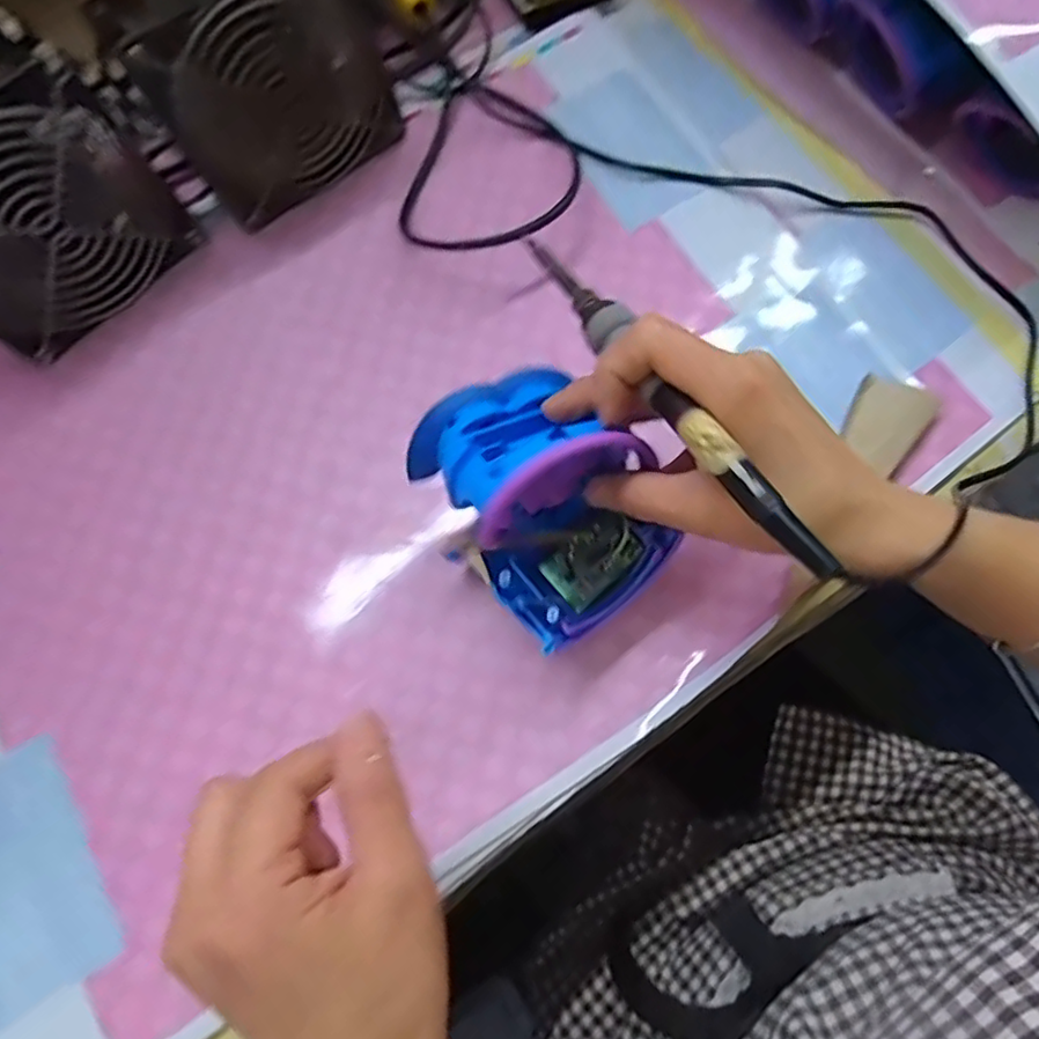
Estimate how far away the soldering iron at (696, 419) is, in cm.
27.7
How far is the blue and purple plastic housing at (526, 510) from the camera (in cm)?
30.9
